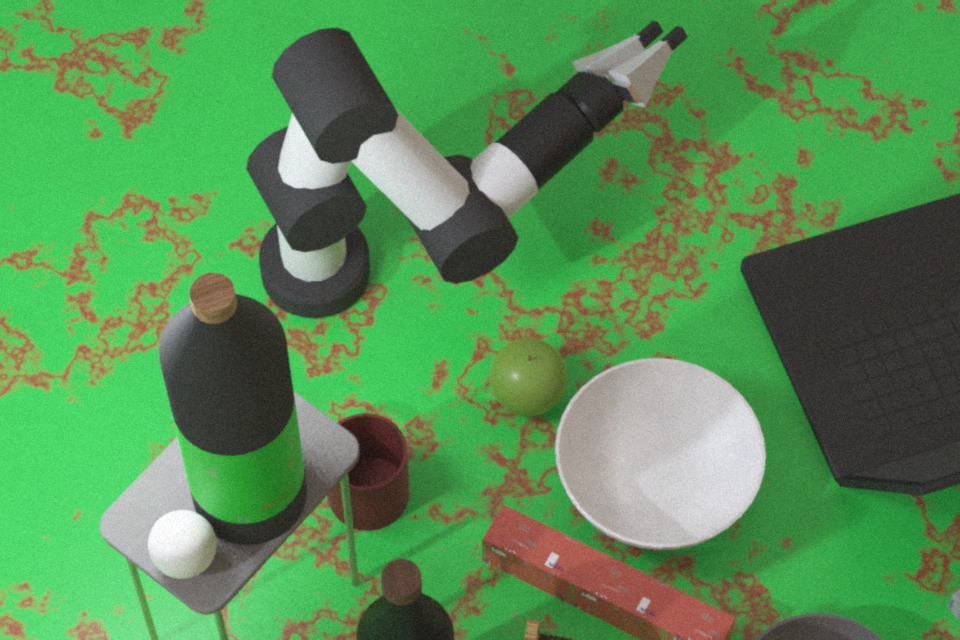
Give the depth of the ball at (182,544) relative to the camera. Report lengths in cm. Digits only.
182
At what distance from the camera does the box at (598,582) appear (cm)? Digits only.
208
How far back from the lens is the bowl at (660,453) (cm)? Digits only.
219
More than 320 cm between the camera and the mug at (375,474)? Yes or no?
No
